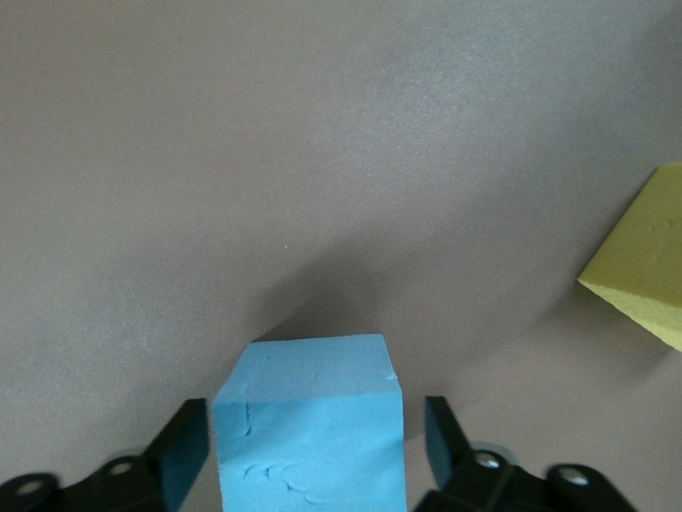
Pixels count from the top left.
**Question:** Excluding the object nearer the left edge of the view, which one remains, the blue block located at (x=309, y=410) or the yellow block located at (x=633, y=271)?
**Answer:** the yellow block

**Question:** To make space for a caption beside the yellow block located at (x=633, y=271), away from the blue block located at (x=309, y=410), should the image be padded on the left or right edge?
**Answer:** right

